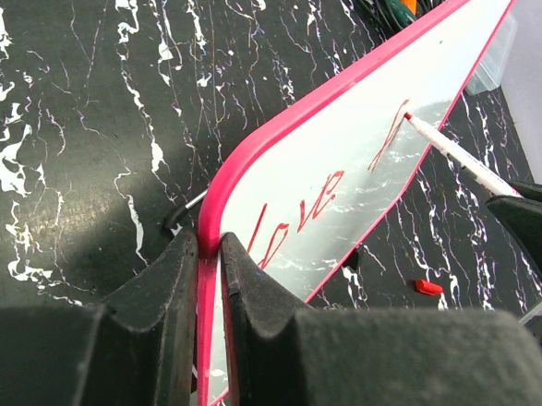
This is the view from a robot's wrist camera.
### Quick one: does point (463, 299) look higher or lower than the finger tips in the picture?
lower

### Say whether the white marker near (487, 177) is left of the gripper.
no

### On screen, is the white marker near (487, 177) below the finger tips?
no

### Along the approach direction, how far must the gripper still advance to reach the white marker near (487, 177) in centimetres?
8.1 centimeters

